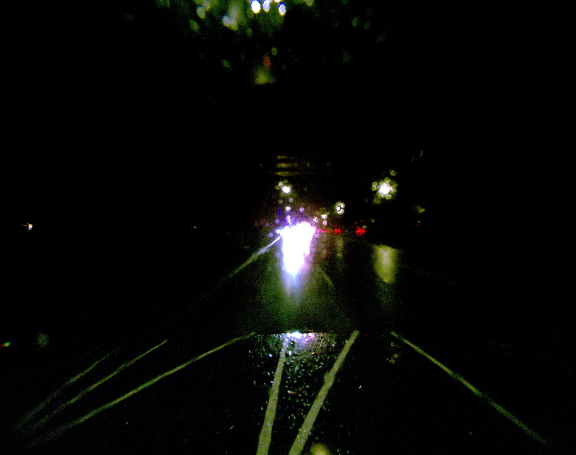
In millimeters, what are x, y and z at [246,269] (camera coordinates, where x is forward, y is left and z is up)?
(8404, 1782, -1637)

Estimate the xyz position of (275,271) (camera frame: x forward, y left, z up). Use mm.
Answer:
(7792, 521, -1594)

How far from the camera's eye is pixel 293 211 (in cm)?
5765

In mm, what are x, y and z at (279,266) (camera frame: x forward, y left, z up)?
(8752, 415, -1566)

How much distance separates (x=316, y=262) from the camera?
383 inches

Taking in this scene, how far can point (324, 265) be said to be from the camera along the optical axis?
8.92 metres

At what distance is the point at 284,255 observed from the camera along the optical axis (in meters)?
12.1

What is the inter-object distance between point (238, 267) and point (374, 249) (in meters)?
10.1

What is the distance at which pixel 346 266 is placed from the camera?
8.50 meters

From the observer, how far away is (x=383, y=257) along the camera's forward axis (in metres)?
10.3

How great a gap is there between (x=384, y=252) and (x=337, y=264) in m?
4.67

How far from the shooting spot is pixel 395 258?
32.5ft

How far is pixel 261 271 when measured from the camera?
773cm

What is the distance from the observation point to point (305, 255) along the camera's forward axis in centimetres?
1204

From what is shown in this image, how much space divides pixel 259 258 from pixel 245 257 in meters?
1.36

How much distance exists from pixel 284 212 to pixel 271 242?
125ft
